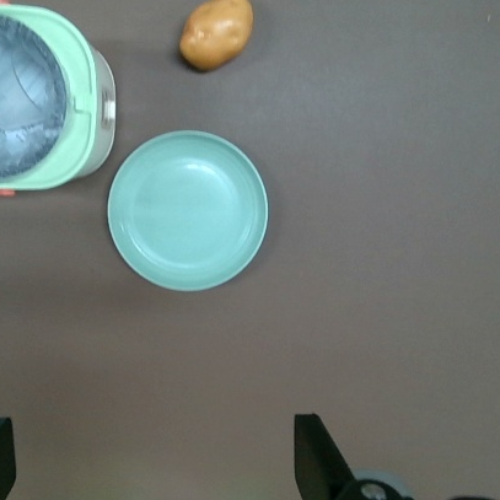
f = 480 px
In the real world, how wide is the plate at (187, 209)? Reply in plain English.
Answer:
It's about 0.198 m across.
